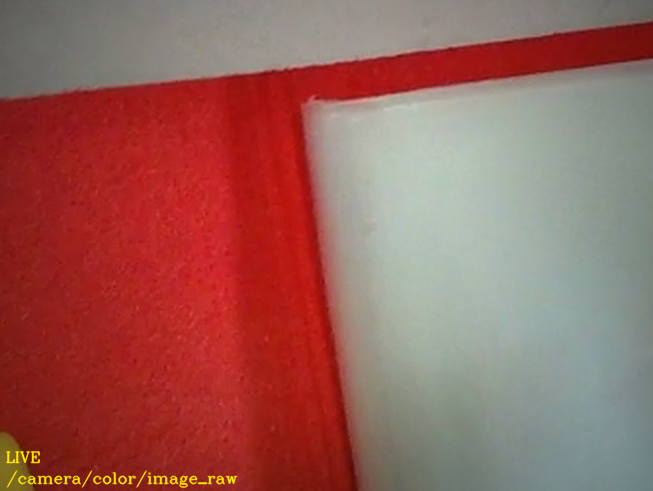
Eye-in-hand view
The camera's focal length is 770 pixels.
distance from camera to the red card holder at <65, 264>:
10.6 cm.
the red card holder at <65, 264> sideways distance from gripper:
Left by 4.8 cm.
